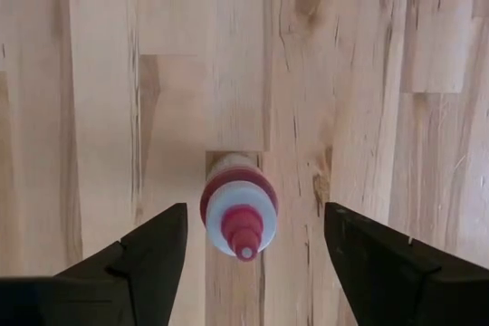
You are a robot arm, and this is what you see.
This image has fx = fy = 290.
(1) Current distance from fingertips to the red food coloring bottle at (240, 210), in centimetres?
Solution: 1.0 cm.
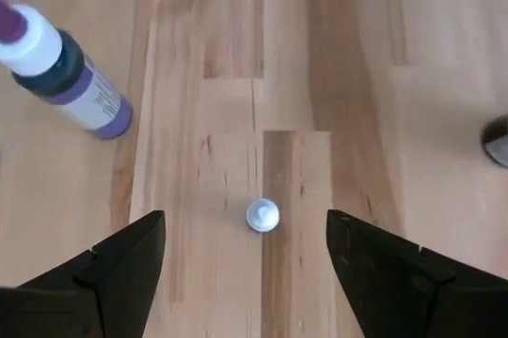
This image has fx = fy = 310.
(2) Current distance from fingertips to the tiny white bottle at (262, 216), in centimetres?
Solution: 4.9 cm.
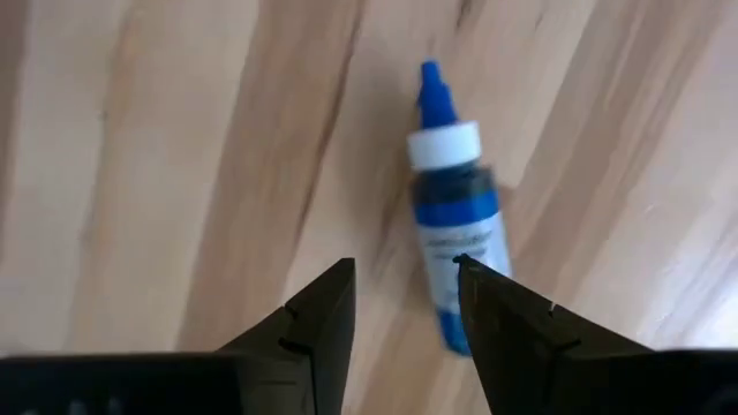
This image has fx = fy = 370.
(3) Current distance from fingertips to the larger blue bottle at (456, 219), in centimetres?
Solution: 3.9 cm.
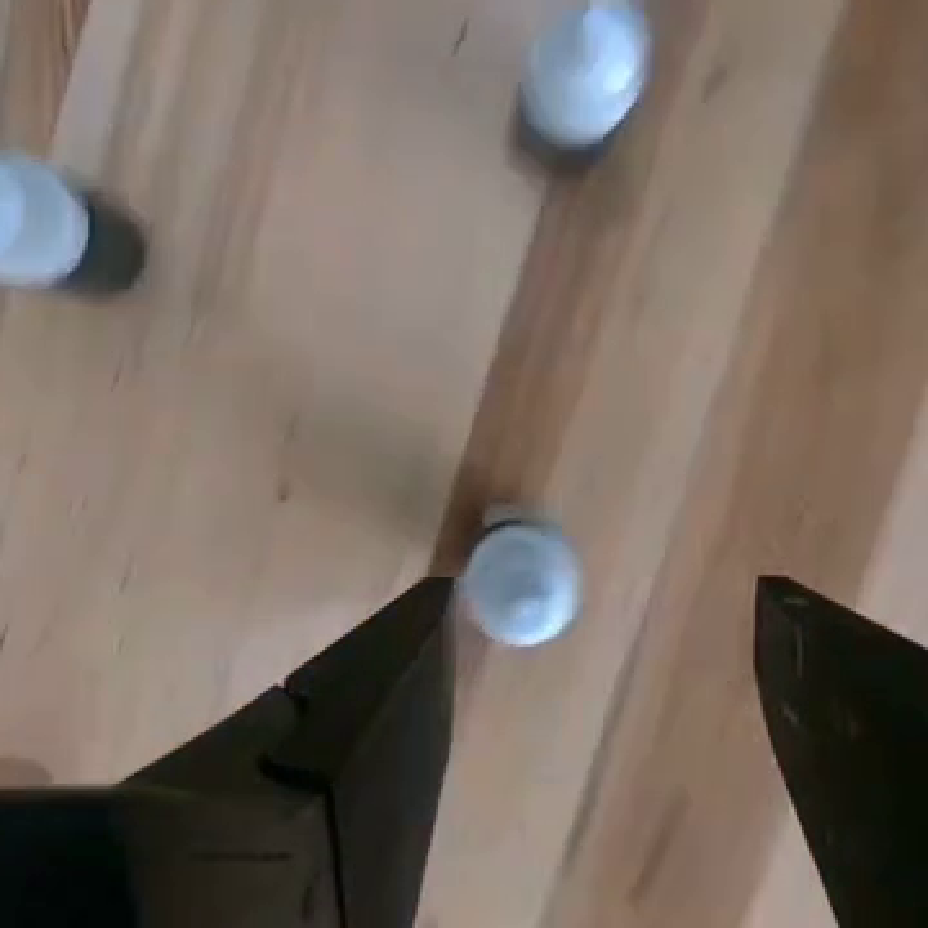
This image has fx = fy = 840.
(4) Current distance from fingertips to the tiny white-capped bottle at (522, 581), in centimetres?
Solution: 2.0 cm.
